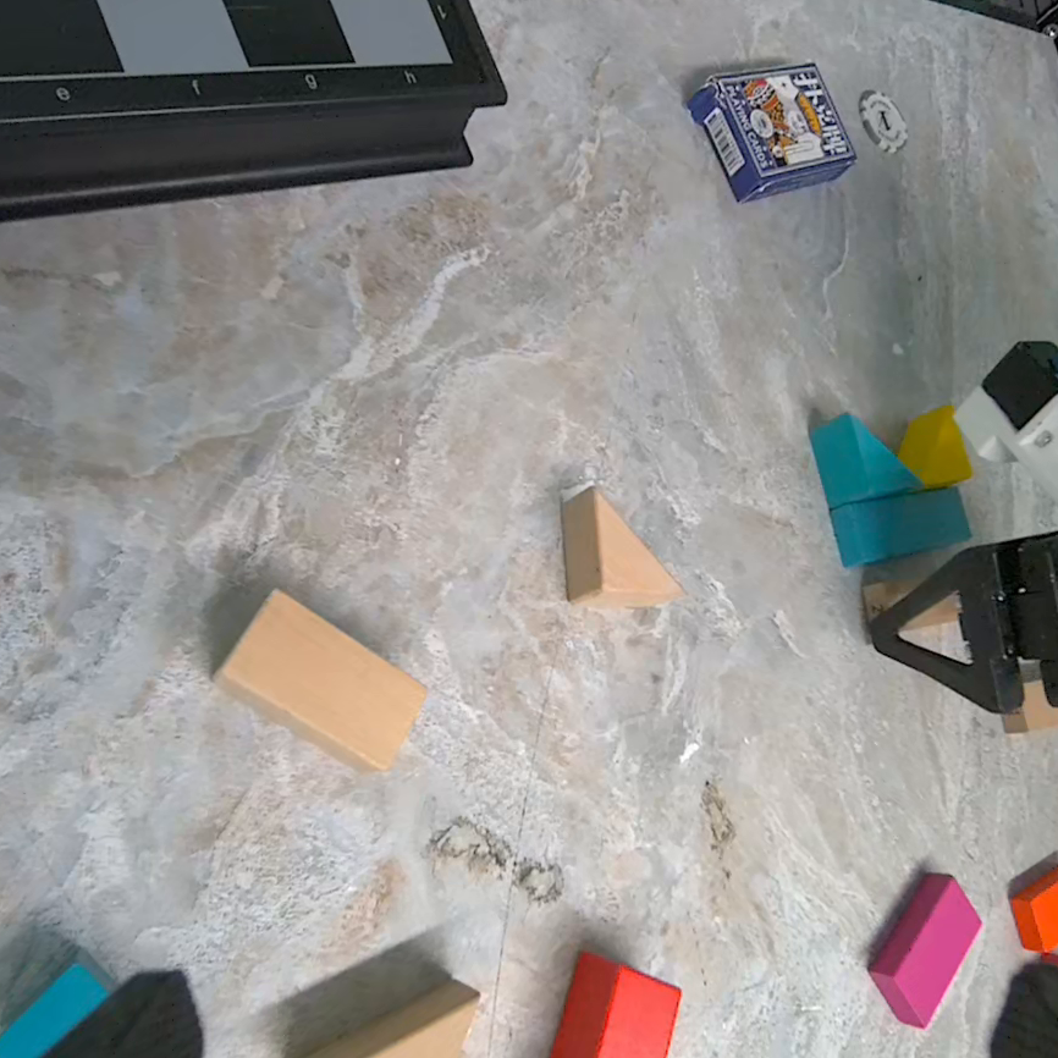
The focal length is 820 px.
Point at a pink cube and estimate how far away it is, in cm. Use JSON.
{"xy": [926, 947], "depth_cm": 37.1}
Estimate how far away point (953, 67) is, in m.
0.583
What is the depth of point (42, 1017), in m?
0.210
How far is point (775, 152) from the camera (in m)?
0.435
